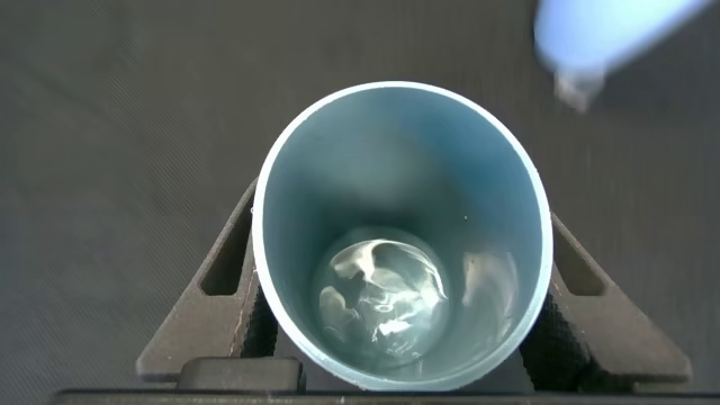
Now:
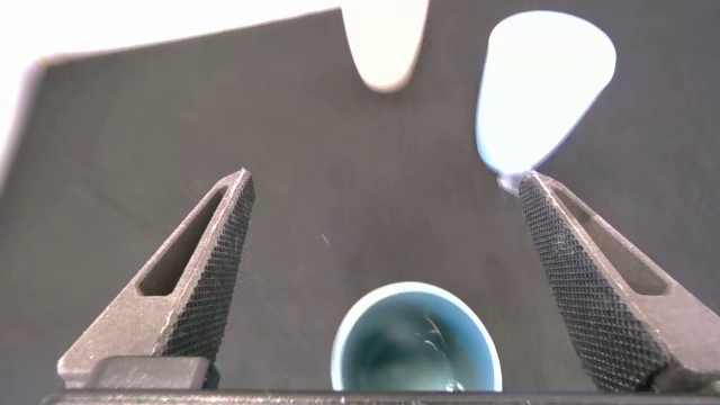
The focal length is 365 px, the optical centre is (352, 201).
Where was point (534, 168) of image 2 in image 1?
[610, 71]
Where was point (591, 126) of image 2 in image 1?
[697, 21]
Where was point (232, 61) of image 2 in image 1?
out of view
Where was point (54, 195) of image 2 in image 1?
out of view
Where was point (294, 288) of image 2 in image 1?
hidden
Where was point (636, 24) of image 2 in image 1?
out of view
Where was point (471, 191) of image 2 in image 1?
[518, 95]
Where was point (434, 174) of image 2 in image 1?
[470, 66]
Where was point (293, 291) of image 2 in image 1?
hidden
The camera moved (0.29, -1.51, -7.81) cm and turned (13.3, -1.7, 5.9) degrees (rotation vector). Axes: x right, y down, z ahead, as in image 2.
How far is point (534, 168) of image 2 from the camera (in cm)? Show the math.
Same point in image 1: (610, 71)
Lens distortion: small
With the camera's turn undone = (610, 71) rotated by (-13.3, 1.7, -5.9) degrees = (600, 134)
Disparity in x = 600 - 534 = 66 px
Pixels from centre = 600 - 352 = 248 px
Depth = (focal length · move right - pixels from centre · move ahead) / disparity = (365 · 0.29 - 248 · (-7.81)) / 66 = (105.85 - (-1936.88)) / 66 = 2042.73 / 66 = 31.0 cm
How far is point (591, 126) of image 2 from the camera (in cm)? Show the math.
Same point in image 1: (697, 21)
Lens distortion: small
With the camera's turn undone = (697, 21) rotated by (-13.3, 1.7, -5.9) degrees = (670, 82)
Disparity in x = 670 - 591 = 79 px
Pixels from centre = 670 - 352 = 318 px
Depth = (focal length · move right - pixels from centre · move ahead) / disparity = (365 · 0.29 - 318 · (-7.81)) / 79 = (105.85 - (-2483.58)) / 79 = 2589.43 / 79 = 32.8 cm
